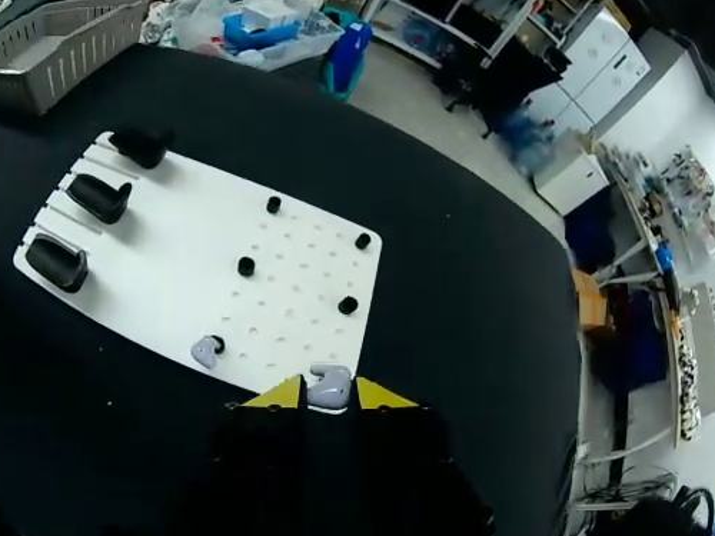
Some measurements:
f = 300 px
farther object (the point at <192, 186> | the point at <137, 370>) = The point at <192, 186>.
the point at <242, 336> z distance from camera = 192 mm.
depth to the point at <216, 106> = 275 mm.
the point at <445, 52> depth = 2286 mm.
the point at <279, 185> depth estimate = 263 mm.
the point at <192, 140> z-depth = 244 mm.
